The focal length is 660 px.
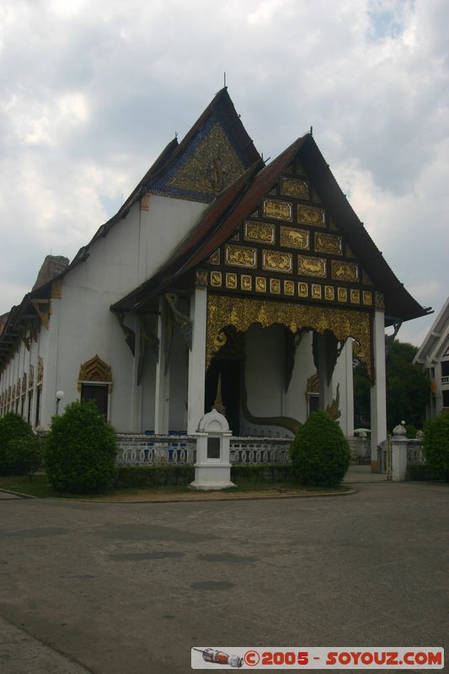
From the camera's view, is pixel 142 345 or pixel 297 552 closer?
pixel 297 552

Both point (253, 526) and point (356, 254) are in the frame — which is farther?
point (356, 254)

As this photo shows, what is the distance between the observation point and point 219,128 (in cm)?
2492

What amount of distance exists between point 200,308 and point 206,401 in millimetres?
6406

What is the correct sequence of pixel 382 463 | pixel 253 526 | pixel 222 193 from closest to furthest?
pixel 253 526 → pixel 382 463 → pixel 222 193

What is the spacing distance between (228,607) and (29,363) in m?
21.6

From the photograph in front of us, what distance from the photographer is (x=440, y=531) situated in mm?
9242

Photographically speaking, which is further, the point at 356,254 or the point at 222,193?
the point at 222,193

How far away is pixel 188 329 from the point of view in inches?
667

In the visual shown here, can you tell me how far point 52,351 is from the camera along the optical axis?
2108 centimetres

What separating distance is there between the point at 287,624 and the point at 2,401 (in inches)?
1296

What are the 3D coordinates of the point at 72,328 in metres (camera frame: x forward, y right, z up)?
(21.38, -4.92, 0.26)

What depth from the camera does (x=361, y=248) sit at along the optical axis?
19.1 m

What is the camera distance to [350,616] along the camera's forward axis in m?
5.25

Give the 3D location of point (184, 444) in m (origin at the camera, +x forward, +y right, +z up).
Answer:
(15.74, -0.94, -2.55)

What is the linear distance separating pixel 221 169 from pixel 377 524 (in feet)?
57.1

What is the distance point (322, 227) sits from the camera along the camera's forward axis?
18.9 meters

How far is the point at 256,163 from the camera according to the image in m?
21.2

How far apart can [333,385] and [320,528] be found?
16.1 meters

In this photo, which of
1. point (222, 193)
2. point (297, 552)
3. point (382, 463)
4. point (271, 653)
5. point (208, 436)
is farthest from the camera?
point (222, 193)

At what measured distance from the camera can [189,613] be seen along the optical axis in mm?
5281

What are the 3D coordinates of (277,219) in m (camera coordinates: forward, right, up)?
(18.25, 1.46, 3.24)

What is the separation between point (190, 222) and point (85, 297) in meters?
4.74
